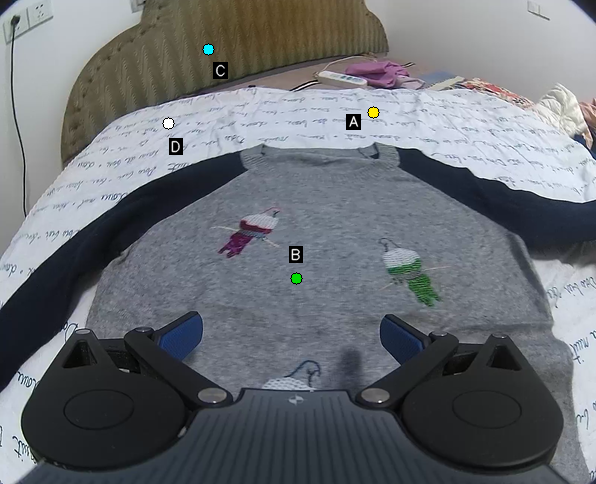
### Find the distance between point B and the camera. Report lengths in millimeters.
220

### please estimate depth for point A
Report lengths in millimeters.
484

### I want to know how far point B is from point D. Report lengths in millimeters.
503

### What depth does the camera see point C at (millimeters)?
786

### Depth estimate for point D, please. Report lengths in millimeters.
517

